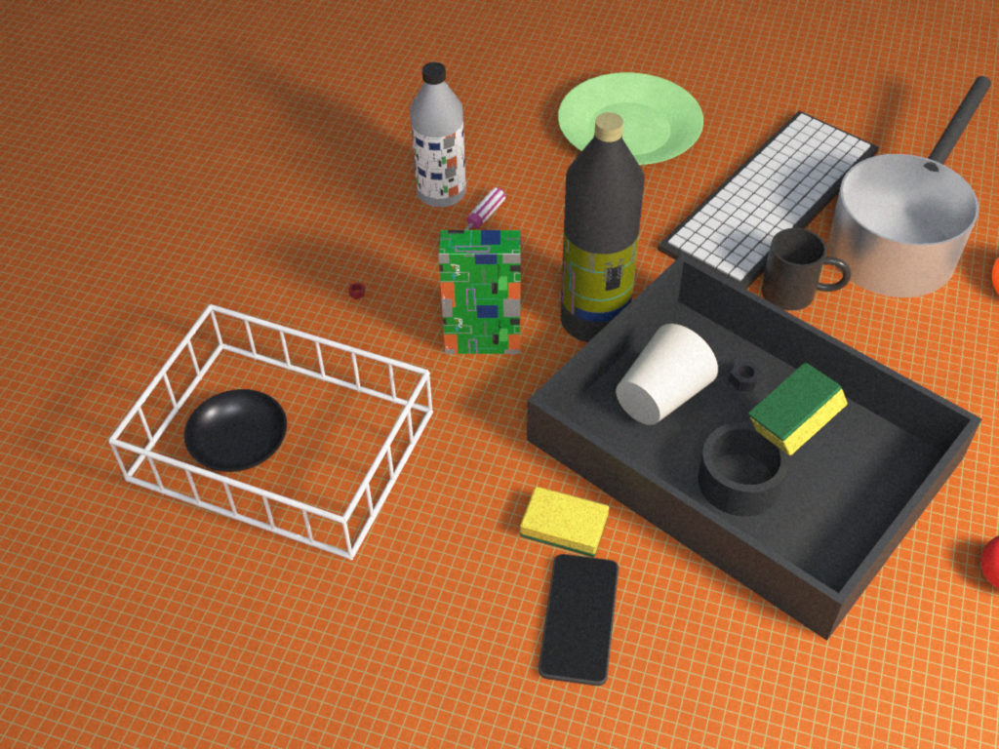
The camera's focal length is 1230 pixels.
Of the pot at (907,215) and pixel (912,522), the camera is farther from the pot at (907,215).
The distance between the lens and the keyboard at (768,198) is 1.67 m.
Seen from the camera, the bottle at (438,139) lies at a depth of 1.60 m.
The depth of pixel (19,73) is 1.89 m.
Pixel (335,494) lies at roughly 1.39 m from the camera.
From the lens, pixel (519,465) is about 1.41 m away.
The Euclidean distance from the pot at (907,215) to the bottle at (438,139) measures 0.64 m.
